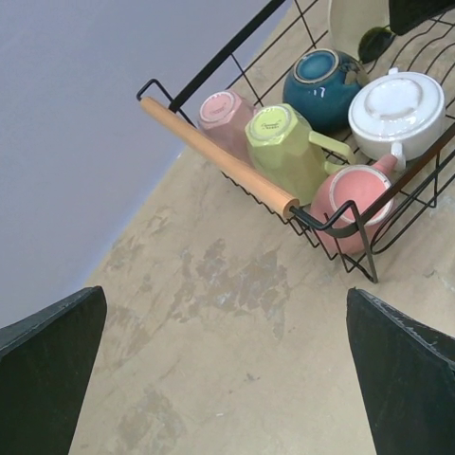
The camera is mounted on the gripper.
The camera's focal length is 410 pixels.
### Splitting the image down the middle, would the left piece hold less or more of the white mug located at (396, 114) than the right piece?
less

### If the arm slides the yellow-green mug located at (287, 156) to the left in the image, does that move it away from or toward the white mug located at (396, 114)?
away from

